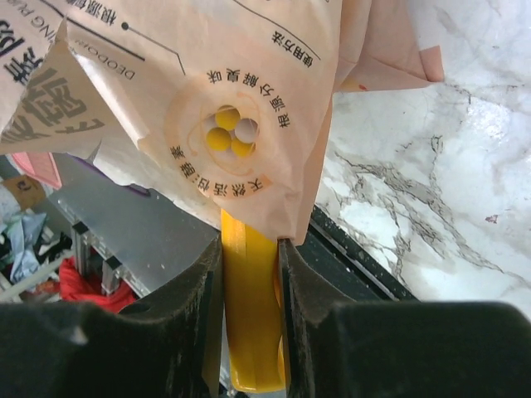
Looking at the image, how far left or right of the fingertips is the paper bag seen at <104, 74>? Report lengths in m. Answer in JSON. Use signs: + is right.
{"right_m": -0.052}
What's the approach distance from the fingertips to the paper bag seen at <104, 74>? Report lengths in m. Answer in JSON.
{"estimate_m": 0.028}
